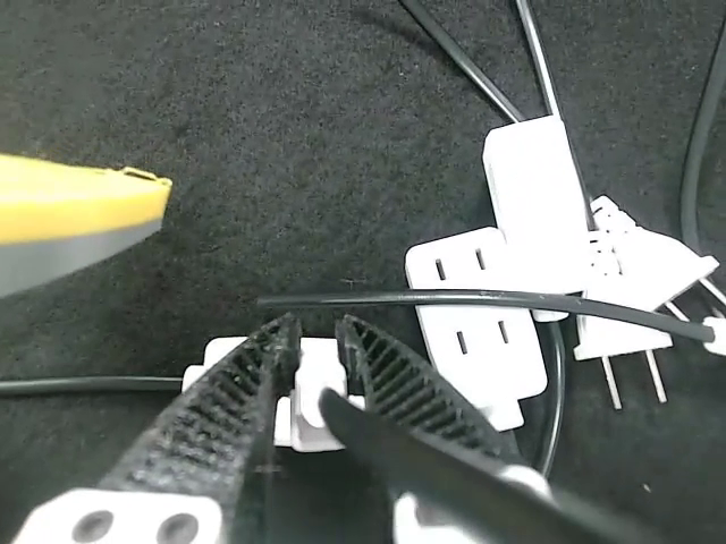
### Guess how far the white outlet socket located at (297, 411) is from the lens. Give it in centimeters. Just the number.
11.7

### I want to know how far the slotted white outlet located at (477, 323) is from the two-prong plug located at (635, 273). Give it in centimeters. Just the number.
5.1

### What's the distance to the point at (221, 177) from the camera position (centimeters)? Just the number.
18.2

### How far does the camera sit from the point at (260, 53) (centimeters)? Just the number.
19.5

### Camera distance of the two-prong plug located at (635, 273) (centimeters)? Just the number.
15.2

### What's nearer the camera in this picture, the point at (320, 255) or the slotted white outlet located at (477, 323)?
slotted white outlet located at (477, 323)

